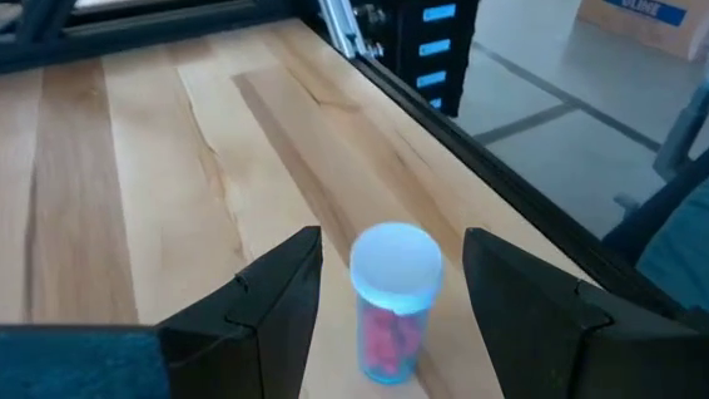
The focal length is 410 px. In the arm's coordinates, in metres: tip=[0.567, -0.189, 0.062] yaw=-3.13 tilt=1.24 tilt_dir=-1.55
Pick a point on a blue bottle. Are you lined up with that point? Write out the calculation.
Blue bottle: pixel (391, 301)
Where the gripper would land if it went straight down: (400, 264)
Offset right in the image ≈ -0.003 m
Offset up in the image ≈ -0.009 m
Image right, in the arm's axes = (cos(yaw), sin(yaw)) = (cos(-3.13), sin(-3.13)) = (-1.000, -0.012)
Image up, in the arm's axes = (-sin(yaw), cos(yaw)) = (0.012, -1.000)
Move = offset right * image right + offset up * image up = -0.003 * (-1.000, -0.012) + (-0.009) * (0.012, -1.000) = (0.003, 0.009) m
Goal = tip + move = (0.567, -0.189) + (0.003, 0.009) = (0.570, -0.180) m
Length of the move = sqrt(0.003^2 + 0.009^2) = 0.009 m
Lined up (within 0.02 m)? 0.009 < 0.02, so yes
